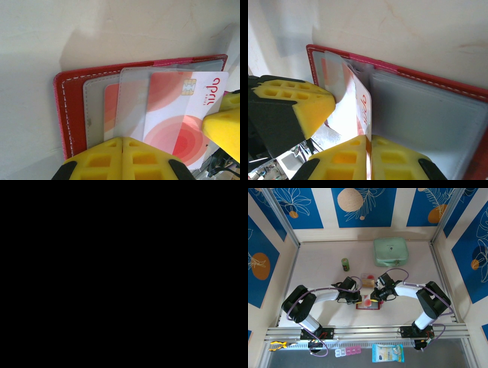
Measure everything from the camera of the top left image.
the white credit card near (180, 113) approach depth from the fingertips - 1.8 centimetres
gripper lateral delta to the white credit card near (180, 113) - right by 4.1 centimetres
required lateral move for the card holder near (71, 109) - left
